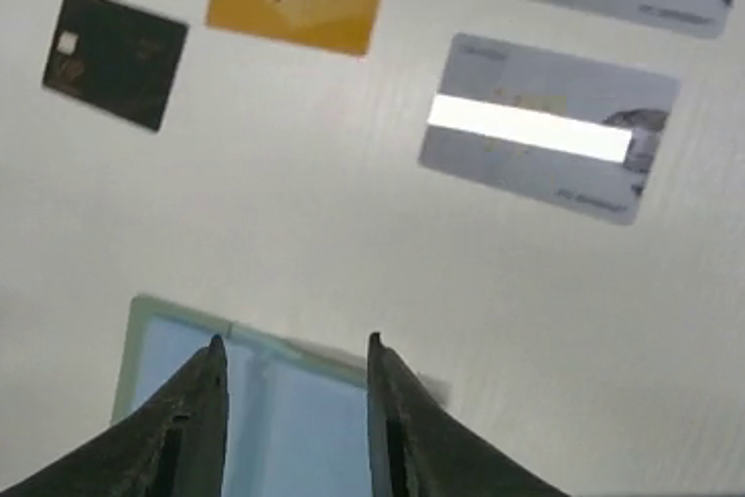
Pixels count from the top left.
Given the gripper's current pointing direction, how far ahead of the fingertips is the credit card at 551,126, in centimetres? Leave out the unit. 14.6
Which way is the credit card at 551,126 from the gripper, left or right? right
